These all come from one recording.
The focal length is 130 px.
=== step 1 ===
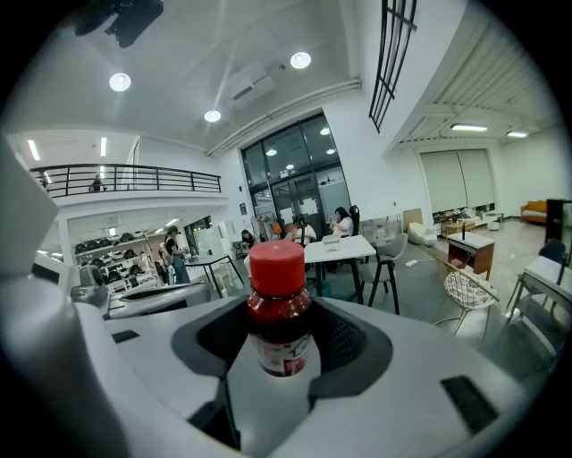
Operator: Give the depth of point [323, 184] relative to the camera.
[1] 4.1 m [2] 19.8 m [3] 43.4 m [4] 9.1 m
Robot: 1
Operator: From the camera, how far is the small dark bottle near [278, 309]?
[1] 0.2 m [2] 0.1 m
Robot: 2
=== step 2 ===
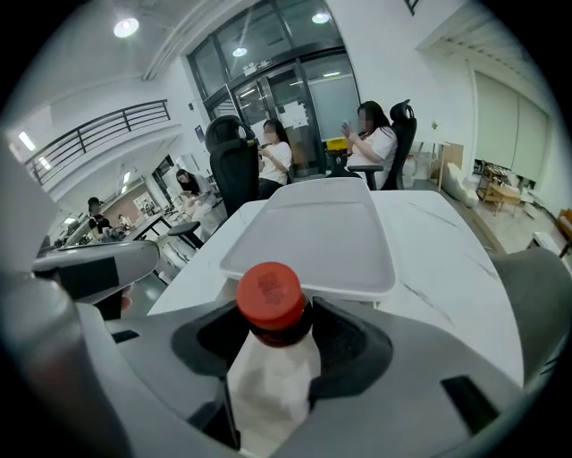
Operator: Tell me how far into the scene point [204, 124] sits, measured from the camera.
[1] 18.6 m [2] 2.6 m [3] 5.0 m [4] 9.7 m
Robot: 2
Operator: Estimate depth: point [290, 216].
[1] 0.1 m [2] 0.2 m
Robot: 2
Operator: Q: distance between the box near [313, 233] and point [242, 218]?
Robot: 0.3 m
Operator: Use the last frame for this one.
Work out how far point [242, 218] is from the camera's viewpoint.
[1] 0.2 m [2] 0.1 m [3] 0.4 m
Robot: 3
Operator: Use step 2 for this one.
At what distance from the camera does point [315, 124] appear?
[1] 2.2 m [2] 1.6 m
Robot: 1
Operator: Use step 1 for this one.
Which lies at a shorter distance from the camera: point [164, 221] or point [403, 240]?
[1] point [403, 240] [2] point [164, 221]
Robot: 1
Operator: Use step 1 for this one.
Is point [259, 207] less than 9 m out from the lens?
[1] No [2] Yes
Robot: 2
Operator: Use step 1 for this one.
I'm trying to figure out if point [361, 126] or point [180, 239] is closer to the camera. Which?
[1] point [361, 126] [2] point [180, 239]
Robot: 1
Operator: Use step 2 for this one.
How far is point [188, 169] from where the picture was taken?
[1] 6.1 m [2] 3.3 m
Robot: 2
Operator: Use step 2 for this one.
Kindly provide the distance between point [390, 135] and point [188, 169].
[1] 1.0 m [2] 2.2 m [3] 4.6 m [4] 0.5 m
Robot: 3
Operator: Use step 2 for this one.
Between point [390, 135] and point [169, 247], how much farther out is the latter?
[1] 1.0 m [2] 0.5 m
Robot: 1
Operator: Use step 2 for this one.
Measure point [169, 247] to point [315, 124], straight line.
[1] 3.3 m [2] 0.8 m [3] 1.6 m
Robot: 1
